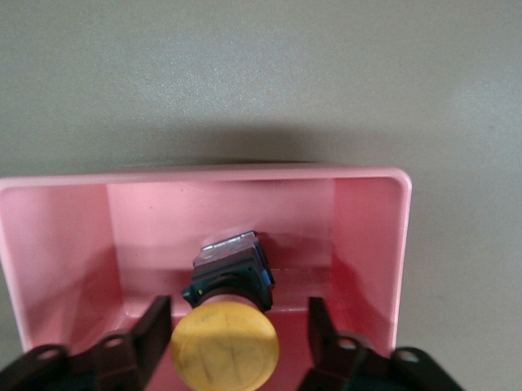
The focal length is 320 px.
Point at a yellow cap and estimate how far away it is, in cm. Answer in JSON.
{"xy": [223, 344], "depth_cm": 10.7}
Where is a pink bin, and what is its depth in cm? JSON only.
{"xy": [93, 244], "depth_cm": 15.7}
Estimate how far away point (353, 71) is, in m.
0.166
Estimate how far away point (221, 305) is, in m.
0.108
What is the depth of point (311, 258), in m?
0.188
